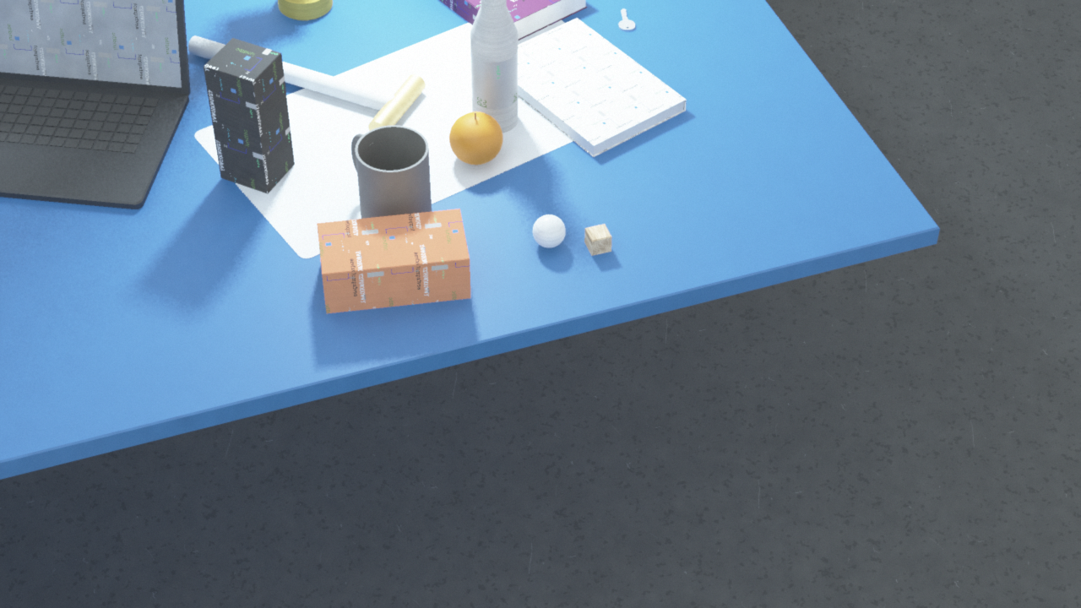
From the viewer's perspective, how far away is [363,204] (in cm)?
215.4

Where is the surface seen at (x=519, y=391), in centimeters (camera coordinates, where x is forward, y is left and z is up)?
(297.2, 3.4, -14.5)

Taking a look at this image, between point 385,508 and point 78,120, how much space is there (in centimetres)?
81.6

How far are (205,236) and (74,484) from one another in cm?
81.4

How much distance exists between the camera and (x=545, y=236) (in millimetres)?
2140

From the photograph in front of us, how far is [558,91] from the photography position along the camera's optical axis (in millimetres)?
2352

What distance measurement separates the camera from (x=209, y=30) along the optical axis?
247.7cm

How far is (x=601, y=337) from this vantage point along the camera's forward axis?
306.3 cm

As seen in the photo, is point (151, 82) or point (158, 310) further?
point (151, 82)

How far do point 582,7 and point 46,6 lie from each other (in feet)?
2.38

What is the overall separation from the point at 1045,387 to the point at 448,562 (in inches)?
41.27

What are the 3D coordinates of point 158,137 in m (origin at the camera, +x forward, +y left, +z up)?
(2.293, 0.489, 0.213)

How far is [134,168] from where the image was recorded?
2.25m

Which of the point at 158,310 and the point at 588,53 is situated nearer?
the point at 158,310

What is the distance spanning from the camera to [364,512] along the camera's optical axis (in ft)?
9.15

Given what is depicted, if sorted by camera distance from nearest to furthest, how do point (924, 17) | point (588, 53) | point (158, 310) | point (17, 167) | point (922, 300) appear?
point (158, 310)
point (17, 167)
point (588, 53)
point (922, 300)
point (924, 17)

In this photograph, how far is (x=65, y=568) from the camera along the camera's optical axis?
106.61 inches
